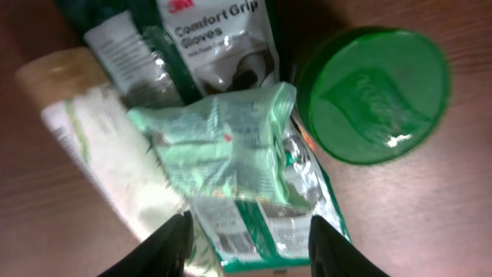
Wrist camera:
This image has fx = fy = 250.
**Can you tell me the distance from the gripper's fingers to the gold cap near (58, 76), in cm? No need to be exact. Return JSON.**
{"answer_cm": 15}

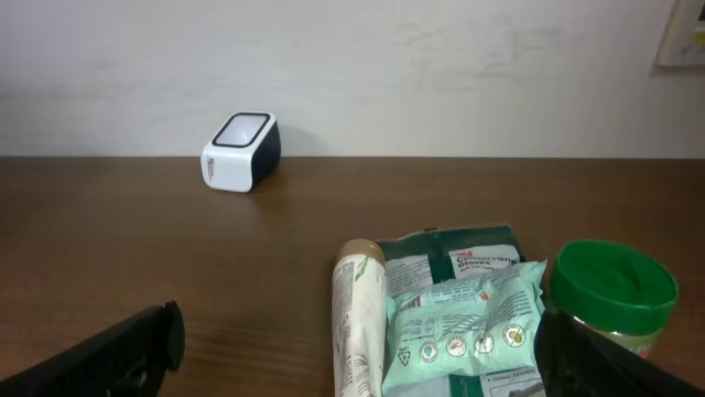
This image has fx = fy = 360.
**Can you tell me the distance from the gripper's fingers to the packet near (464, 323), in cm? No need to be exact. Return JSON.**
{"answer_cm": 17}

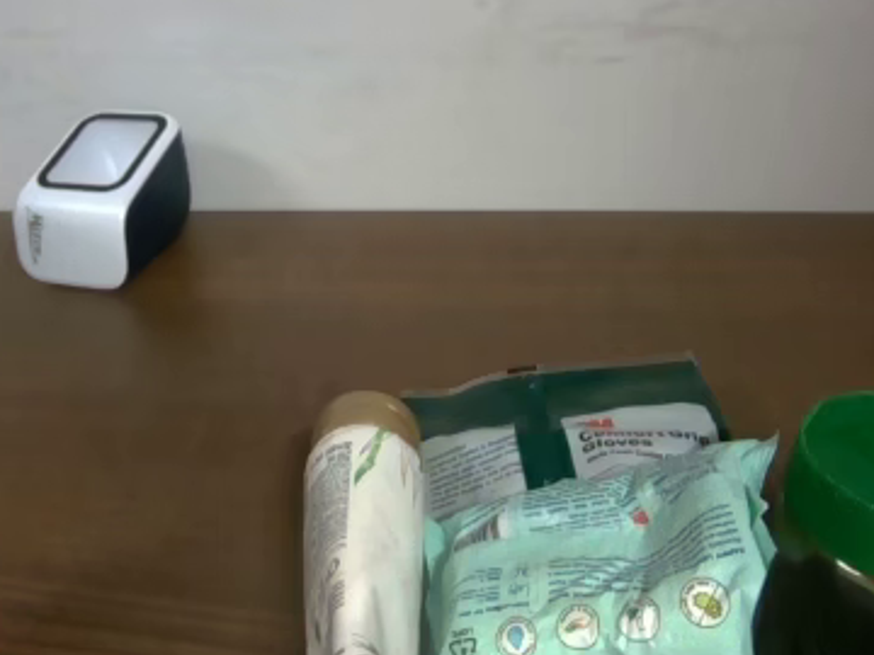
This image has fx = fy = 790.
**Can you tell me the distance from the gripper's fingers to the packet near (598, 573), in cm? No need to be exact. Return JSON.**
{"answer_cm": 17}

